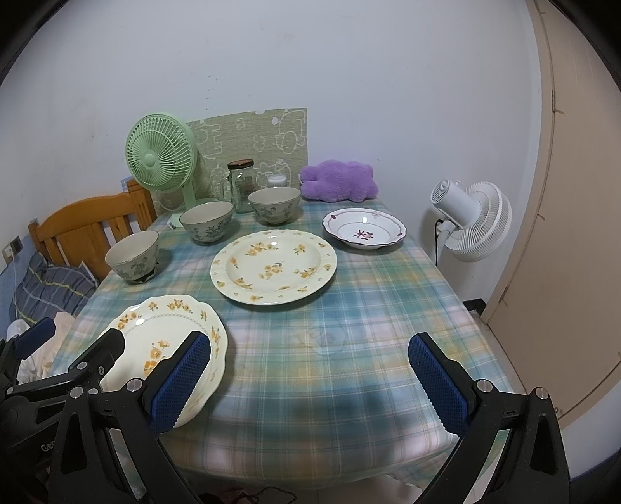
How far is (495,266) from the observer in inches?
38.83

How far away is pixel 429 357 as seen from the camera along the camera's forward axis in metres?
0.087

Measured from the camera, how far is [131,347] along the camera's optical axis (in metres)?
0.256

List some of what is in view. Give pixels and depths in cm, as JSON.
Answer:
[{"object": "round flowered plate", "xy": [274, 266], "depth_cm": 41.4}, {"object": "white fan", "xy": [470, 219], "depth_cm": 60.6}, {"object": "red motif", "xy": [364, 235], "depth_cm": 49.7}]

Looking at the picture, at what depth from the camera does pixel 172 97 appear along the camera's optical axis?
0.513 m

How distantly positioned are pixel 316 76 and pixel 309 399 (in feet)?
2.475

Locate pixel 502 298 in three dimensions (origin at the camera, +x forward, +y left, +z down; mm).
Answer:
(979, -1056, 180)

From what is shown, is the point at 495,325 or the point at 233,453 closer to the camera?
the point at 233,453

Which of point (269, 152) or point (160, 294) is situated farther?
point (269, 152)

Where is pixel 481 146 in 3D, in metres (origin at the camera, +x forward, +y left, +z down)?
(0.653, -0.663, -0.458)

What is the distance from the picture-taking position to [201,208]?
51.9 cm

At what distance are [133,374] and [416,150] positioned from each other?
91.3 cm

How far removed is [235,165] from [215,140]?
0.570ft

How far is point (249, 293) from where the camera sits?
31.8cm

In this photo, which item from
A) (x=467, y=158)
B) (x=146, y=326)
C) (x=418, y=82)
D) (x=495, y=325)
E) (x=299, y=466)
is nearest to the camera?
(x=299, y=466)

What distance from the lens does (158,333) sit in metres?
0.283

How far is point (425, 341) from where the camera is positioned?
0.096 metres

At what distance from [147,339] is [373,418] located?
30.7 cm
